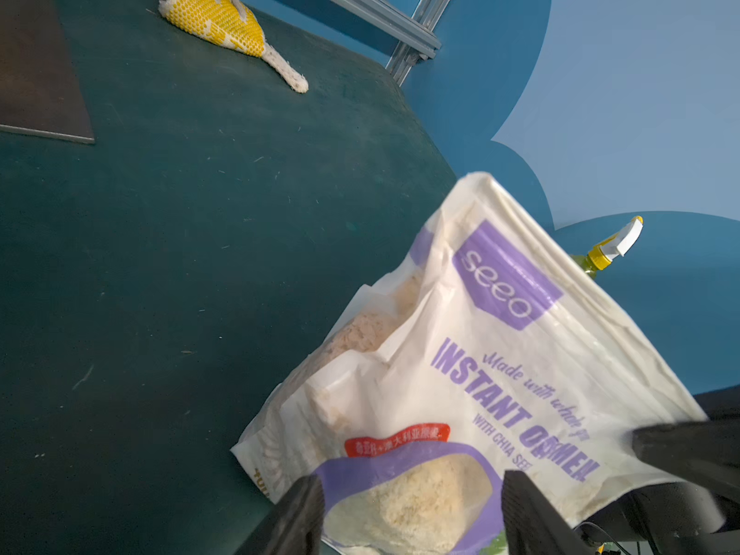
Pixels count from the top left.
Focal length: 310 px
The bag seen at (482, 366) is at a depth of 10 cm.
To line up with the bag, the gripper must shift right.
